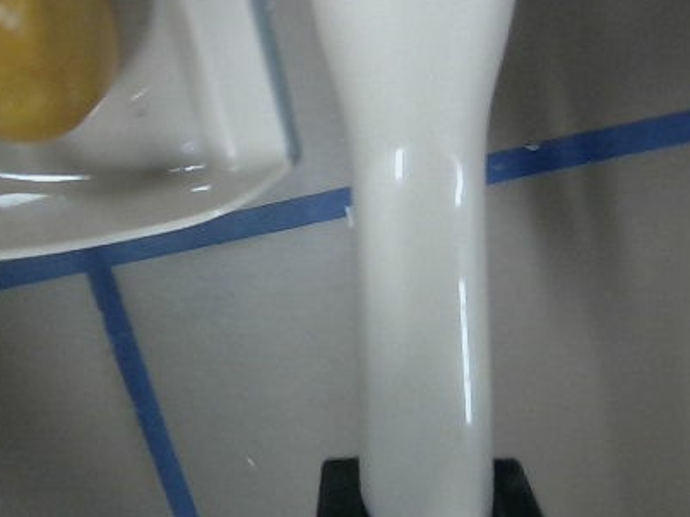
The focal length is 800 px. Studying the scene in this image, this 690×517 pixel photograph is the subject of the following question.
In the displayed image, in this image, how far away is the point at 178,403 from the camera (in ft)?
0.966

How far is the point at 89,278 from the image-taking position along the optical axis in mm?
280

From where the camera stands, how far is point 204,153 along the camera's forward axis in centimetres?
25.3

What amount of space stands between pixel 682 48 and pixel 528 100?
0.046m

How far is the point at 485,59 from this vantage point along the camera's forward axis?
13.0 cm

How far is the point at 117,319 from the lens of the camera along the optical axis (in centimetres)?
28.4

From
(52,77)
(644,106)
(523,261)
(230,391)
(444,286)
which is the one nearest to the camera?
(444,286)

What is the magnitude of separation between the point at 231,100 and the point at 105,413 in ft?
0.431

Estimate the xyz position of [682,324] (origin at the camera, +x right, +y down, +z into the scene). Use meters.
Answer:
(0.111, 0.022, 0.260)

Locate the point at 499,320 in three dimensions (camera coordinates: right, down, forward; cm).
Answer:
(5.2, 2.1, 26.7)

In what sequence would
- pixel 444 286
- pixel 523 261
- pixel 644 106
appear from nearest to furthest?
pixel 444 286 → pixel 644 106 → pixel 523 261

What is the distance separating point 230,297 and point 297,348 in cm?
2.9

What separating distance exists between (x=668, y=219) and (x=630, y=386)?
0.060 metres

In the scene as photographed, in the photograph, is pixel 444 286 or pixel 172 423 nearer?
pixel 444 286

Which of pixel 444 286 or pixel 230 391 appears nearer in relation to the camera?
pixel 444 286

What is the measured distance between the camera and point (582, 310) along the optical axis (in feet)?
0.860

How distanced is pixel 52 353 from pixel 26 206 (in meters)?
0.071

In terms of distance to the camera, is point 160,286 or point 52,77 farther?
point 160,286

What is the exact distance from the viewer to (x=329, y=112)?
0.247m

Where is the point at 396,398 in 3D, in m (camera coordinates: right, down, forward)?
(0.009, 0.023, 0.134)

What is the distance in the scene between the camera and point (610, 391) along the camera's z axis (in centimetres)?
27.2

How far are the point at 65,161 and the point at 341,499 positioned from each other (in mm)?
164

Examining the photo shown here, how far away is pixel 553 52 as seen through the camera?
23.3 centimetres
